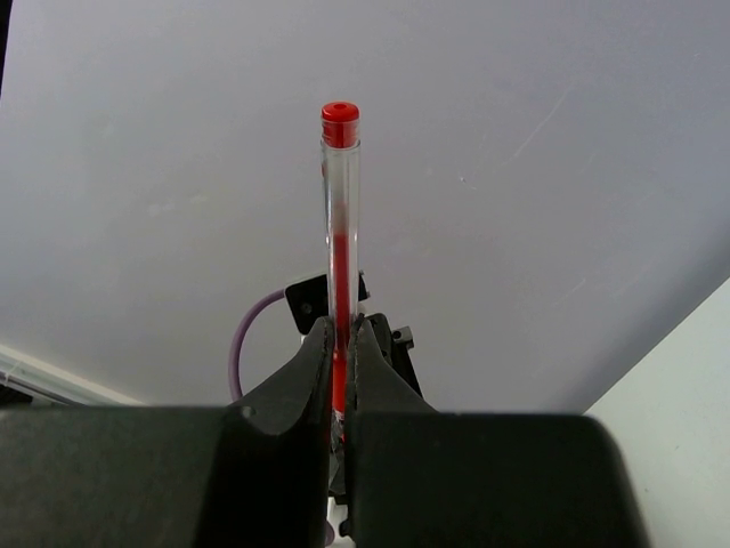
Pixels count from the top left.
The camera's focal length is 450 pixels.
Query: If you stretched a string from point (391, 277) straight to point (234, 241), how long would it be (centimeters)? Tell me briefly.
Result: Just about 23.0 cm.
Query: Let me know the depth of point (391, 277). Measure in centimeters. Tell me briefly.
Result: 64.6 cm or so.
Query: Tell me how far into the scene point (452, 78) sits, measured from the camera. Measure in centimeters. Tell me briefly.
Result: Estimated at 52.1 cm.
